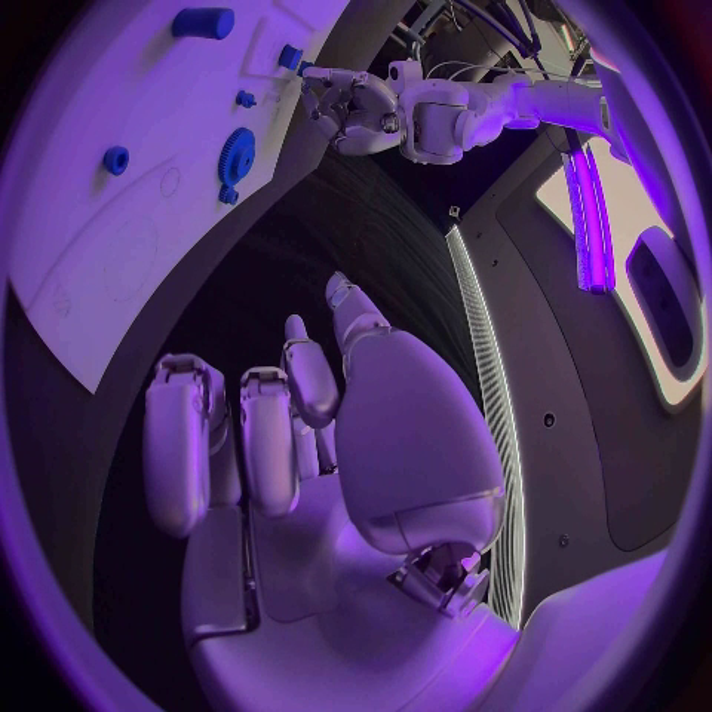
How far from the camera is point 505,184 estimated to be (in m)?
1.900

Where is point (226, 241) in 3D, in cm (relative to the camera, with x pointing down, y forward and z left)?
(-16.5, 29.6, 22.3)

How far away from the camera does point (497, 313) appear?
1.556 m

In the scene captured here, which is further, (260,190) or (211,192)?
(260,190)

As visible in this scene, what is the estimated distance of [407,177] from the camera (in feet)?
7.954

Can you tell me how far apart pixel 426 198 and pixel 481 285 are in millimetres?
1495

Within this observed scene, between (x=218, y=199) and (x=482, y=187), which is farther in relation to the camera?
(x=482, y=187)

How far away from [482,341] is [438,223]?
6.422ft

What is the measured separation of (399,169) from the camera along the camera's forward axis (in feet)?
7.823

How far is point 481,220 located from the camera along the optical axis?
2.171m

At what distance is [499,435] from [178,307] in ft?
5.319

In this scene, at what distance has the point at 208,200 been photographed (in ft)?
0.586

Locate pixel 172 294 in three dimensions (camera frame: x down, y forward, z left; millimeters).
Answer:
(-66, 200, 237)

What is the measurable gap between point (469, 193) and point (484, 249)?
3.434 feet

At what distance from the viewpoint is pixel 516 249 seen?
1.533 m

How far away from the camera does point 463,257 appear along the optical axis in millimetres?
2244

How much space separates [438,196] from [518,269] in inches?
65.15

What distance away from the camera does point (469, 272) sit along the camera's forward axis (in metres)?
2.067

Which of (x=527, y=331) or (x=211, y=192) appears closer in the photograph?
(x=211, y=192)

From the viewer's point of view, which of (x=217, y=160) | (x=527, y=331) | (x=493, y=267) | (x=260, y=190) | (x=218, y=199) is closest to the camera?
(x=217, y=160)

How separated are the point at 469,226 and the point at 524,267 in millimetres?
1279

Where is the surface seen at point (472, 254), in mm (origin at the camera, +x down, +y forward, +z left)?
(-1033, 2143, -1550)

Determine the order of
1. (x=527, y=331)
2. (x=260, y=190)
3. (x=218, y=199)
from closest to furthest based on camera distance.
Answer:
1. (x=218, y=199)
2. (x=260, y=190)
3. (x=527, y=331)
